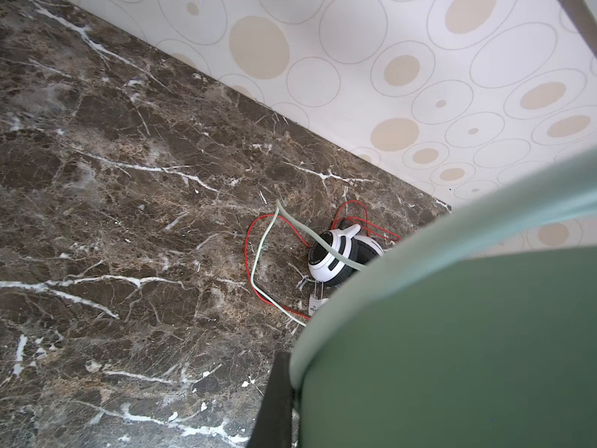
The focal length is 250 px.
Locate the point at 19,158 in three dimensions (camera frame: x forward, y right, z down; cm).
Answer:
(32.0, -35.7, -7.8)

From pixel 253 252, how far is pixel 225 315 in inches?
4.19

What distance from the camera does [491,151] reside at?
57.8cm

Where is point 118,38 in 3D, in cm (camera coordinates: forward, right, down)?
(41.3, -29.8, -28.6)

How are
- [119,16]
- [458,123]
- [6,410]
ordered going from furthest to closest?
1. [458,123]
2. [119,16]
3. [6,410]

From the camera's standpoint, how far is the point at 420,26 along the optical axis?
1.215ft

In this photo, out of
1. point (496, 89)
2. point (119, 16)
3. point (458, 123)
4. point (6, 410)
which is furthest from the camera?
point (458, 123)

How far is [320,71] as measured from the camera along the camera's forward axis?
1.504 ft

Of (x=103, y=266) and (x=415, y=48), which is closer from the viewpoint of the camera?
(x=103, y=266)

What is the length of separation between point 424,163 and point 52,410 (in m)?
0.79

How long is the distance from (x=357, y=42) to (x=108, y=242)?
46.9 cm

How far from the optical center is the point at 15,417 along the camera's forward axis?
10.67 inches

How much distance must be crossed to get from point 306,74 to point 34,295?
0.50 meters

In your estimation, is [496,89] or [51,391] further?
[496,89]

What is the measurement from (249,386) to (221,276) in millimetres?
166

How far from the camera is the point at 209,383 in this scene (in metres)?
0.37

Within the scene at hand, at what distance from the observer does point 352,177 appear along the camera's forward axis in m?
0.61

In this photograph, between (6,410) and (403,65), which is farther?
(403,65)

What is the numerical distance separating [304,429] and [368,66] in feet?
1.63

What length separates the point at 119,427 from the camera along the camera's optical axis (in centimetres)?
31.0

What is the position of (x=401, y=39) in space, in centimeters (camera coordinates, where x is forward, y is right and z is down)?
(39.0, 16.0, -26.8)

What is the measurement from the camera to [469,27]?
362mm

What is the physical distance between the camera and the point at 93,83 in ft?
1.25
